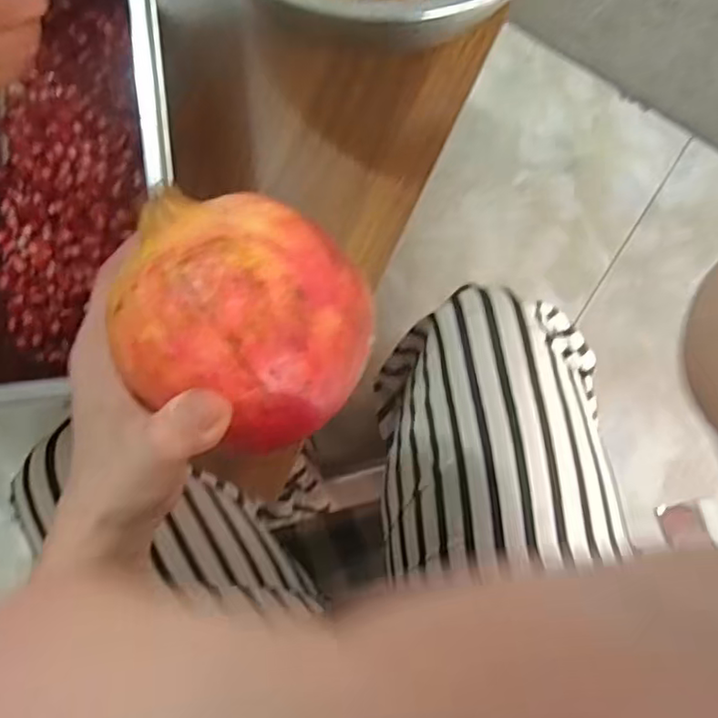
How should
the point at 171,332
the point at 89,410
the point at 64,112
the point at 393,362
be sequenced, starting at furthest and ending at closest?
the point at 393,362 → the point at 64,112 → the point at 89,410 → the point at 171,332

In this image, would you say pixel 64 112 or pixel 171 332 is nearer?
pixel 171 332

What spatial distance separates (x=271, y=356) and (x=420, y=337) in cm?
31.3

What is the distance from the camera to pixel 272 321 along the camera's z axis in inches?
8.11

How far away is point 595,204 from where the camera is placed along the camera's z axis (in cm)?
89.5

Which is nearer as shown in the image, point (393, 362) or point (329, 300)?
point (329, 300)

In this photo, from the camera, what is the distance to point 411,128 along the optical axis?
1.434 ft

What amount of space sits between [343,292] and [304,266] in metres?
0.019

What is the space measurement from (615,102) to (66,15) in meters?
0.752

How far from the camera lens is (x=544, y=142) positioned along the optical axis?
0.903 meters

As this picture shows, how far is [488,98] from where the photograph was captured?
2.989 ft

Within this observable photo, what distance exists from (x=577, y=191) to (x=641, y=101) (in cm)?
17.4

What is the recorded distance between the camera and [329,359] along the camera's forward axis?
0.731 feet

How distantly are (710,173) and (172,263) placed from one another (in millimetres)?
910

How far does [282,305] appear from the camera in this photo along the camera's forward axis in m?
0.208

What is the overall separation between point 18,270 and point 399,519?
13.20 inches

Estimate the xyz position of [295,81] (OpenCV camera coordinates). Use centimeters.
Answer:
(-4.5, -19.9, 44.2)

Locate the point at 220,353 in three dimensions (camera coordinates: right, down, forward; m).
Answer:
(-0.046, -0.002, 0.204)

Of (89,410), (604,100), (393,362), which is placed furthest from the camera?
(604,100)

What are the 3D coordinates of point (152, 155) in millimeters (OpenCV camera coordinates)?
(-112, -111, 339)

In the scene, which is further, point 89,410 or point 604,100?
point 604,100

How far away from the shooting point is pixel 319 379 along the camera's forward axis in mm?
221

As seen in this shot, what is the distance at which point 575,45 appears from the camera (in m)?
0.924
